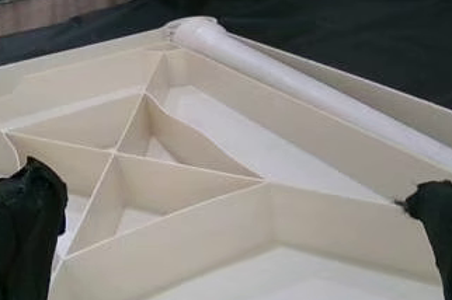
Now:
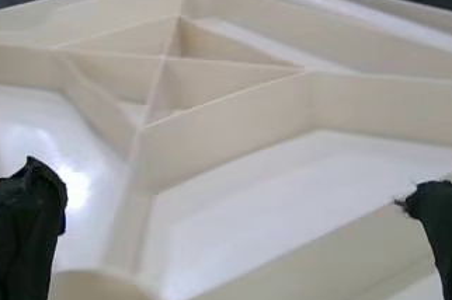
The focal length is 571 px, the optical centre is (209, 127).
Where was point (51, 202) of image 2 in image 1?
on the gripper
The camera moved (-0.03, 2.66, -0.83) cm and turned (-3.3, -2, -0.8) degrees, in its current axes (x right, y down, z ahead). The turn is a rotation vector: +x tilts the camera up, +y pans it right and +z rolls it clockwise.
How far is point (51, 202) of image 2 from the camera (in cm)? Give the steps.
Same point in image 1: it moves with the camera, so can't triangulate
Depth by eye ≈ 9.8 cm
